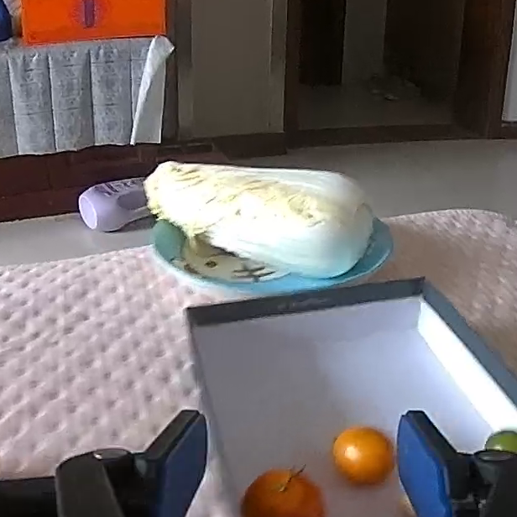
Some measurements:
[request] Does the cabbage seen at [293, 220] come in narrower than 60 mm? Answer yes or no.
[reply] No.
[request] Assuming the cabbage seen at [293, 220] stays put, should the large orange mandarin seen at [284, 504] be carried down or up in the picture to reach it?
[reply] Up.
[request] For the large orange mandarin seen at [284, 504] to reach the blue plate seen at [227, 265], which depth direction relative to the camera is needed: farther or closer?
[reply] Farther.
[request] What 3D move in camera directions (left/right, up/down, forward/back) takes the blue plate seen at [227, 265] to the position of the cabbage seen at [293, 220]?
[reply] 57 mm to the right; 34 mm up; 52 mm back.
